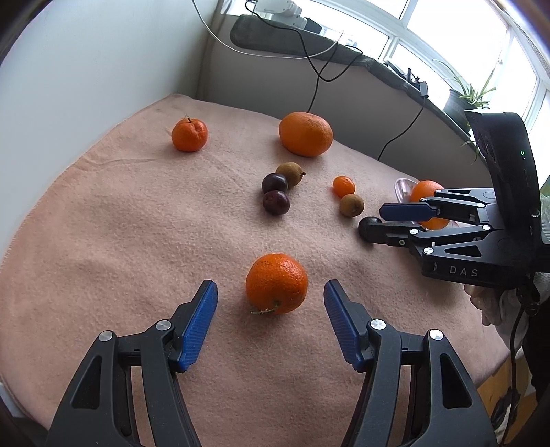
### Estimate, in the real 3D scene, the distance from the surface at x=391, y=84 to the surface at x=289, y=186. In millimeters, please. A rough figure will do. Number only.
421

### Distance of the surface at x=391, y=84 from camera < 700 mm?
Yep

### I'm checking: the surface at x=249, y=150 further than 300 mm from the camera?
Nope

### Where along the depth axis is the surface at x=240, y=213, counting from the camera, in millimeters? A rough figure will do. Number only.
175

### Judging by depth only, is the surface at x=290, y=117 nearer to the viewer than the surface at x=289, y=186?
Nope

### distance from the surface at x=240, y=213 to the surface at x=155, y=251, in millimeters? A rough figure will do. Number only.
76

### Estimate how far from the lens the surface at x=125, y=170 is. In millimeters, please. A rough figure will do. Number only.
163

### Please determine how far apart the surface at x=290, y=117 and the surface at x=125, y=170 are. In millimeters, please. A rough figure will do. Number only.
208

